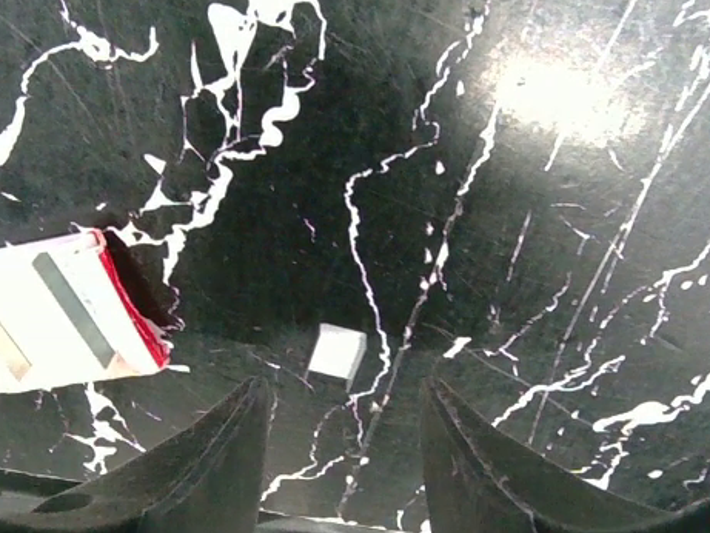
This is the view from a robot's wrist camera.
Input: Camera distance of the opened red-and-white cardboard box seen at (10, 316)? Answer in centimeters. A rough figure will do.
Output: 16
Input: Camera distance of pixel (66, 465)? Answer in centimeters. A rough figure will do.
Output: 20
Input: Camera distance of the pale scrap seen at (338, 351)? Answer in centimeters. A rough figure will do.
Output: 16
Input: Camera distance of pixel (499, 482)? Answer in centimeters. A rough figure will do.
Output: 8
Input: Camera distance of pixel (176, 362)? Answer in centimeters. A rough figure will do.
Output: 17
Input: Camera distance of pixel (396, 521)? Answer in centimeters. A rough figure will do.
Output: 21
